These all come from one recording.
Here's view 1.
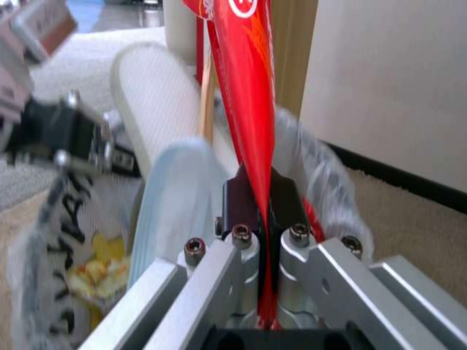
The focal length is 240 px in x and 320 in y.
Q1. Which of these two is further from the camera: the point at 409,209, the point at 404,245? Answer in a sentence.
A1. It would be the point at 409,209.

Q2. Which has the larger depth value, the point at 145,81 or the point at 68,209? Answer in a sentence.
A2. I'd go with the point at 145,81.

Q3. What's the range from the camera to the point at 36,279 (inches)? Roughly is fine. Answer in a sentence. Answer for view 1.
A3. It's about 6 in away.

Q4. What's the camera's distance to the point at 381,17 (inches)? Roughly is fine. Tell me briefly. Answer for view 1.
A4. Somewhere near 30 in.

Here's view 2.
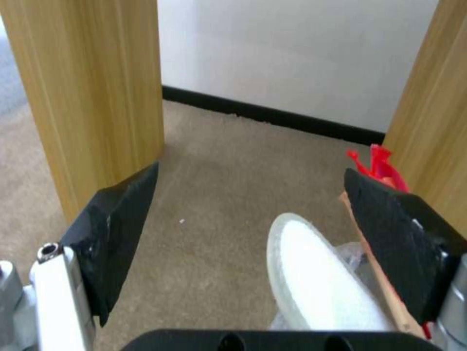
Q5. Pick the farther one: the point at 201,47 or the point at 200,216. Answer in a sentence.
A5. The point at 201,47 is the farther one.

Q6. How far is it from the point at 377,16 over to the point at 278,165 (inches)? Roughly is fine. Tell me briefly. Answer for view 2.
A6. Looks like 19 in.

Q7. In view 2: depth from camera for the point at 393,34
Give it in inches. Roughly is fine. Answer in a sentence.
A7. It's roughly 31 in from the lens.

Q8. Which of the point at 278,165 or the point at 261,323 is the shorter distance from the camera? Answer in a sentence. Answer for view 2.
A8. The point at 261,323 is the nearer one.

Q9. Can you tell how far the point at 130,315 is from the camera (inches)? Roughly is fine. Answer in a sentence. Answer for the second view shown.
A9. I'd estimate 19 in.

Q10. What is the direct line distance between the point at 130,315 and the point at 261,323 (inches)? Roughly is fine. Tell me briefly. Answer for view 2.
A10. 10 in or so.

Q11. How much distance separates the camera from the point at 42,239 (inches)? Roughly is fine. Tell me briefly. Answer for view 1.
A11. Maybe 6 in.

